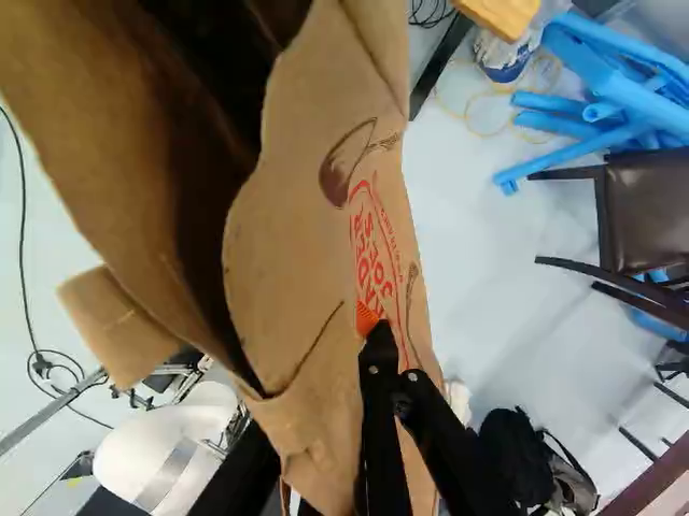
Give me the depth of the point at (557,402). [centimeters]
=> 160.9 centimeters
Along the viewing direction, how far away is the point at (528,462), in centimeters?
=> 131.1 centimeters
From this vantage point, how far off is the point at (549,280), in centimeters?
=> 138.4 centimeters
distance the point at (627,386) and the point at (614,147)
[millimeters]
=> 1499 millimeters
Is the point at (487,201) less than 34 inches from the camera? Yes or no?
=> No
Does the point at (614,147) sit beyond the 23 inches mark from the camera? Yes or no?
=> Yes
